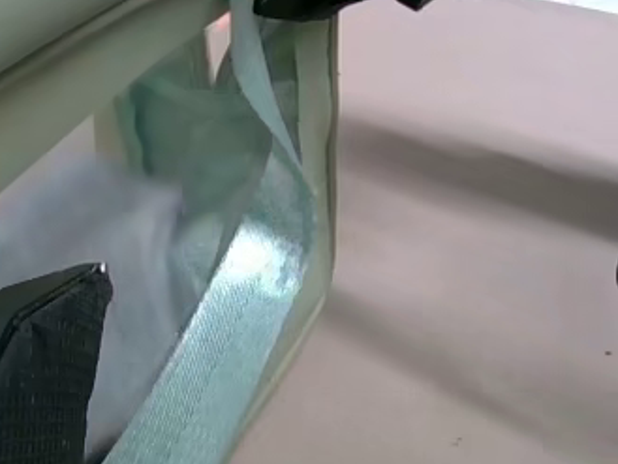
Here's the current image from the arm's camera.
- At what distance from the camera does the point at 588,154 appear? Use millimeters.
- About 404 mm.
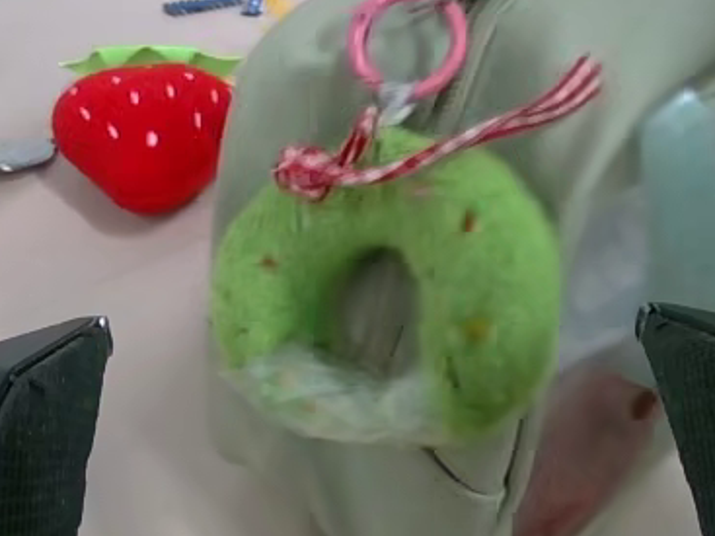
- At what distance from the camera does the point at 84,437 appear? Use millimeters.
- About 91 mm.
